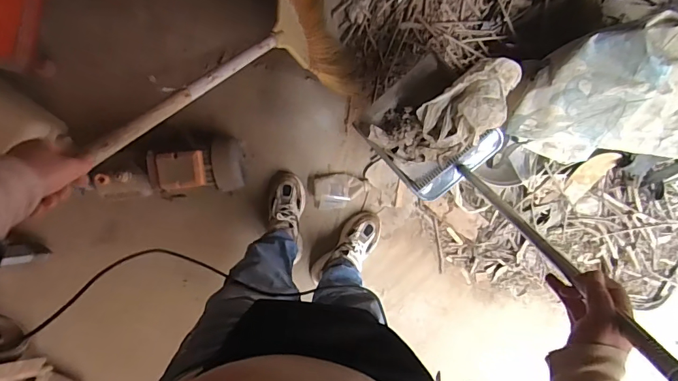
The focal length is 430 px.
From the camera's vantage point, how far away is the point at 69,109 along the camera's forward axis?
1.141 metres

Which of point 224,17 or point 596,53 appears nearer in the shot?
point 596,53

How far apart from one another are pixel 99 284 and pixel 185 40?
73.7 centimetres

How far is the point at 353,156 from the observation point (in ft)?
3.957

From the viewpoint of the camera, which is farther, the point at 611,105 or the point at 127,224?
the point at 127,224

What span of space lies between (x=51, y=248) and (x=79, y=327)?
9.71 inches

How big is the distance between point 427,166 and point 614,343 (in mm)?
550

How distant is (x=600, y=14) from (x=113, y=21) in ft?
4.013

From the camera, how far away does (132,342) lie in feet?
4.118

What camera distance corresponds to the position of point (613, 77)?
89.4cm

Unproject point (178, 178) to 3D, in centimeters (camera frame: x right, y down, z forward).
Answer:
(-38.9, -2.9, 103.4)

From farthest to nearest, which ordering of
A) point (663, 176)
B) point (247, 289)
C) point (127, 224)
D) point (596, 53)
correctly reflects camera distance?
point (127, 224), point (663, 176), point (596, 53), point (247, 289)

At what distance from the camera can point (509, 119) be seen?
1.026 meters

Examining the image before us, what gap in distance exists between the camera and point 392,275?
1.245 m

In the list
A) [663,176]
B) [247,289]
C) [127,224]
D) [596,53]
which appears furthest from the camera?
[127,224]

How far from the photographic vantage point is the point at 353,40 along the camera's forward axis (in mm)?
1168

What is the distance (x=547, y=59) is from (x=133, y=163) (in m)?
1.033

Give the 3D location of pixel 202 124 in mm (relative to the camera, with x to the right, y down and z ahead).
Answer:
(-386, -186, 1210)

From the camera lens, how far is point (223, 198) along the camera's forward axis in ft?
3.980

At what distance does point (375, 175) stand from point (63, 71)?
87.0 cm

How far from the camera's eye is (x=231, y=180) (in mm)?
1077

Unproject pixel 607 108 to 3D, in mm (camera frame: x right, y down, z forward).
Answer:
(589, -180, 937)

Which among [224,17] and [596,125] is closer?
[596,125]
